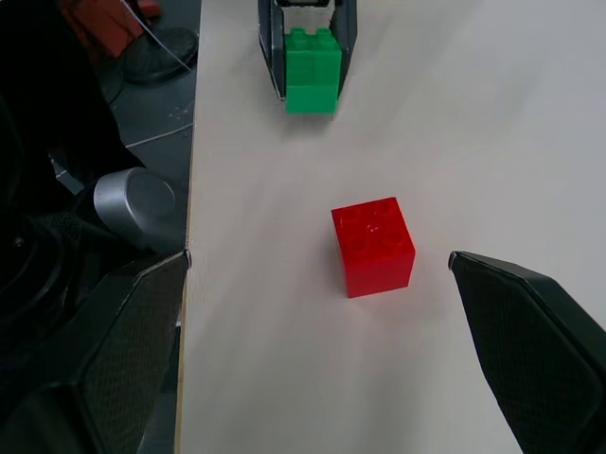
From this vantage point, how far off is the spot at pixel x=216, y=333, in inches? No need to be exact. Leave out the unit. 7
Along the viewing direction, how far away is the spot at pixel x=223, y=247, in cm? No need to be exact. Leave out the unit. 21
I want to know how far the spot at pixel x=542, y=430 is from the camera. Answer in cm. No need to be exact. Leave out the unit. 6
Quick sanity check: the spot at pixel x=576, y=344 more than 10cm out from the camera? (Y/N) N
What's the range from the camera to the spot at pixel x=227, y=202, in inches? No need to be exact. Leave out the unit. 9
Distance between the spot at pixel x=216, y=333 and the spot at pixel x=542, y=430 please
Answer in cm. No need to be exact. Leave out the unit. 15
